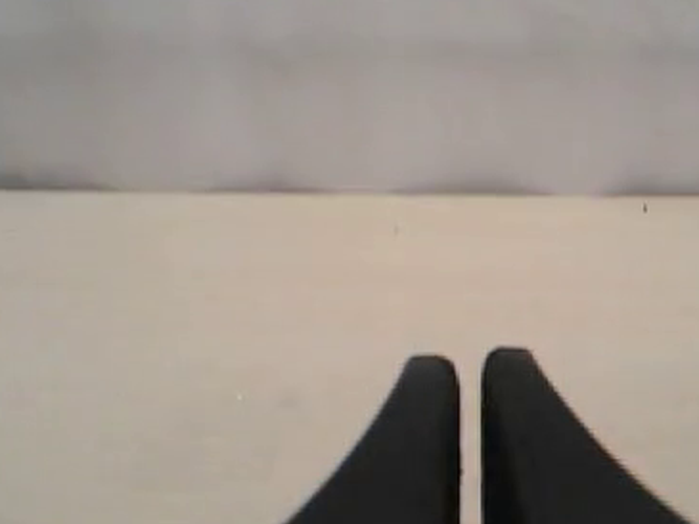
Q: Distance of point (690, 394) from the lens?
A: 485 mm
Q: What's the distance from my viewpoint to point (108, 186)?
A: 751 mm
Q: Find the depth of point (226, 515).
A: 423 mm
